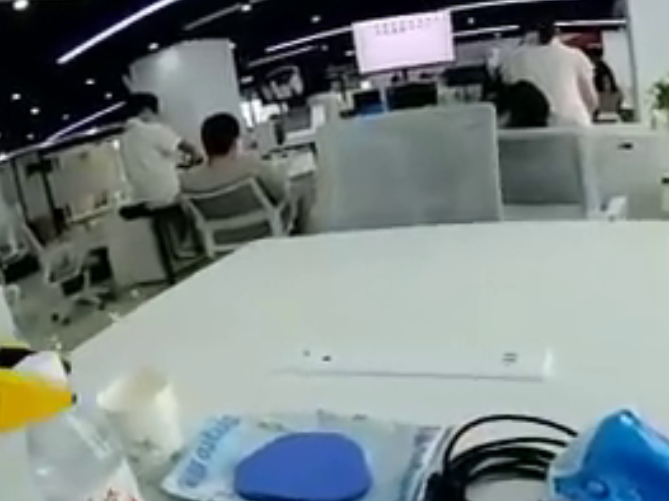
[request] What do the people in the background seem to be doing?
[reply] working in an office
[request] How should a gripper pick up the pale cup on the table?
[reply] Grip it gently by the sides and keep it upright so it isn't crushed or spilled.
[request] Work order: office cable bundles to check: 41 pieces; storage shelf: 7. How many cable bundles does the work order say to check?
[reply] 41 pieces
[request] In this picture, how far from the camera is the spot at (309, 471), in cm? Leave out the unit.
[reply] 38.6
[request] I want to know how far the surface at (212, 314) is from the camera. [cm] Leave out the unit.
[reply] 85.7
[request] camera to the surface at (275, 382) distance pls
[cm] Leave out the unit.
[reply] 57.4
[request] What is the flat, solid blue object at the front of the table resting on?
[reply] a blue and white printed packet
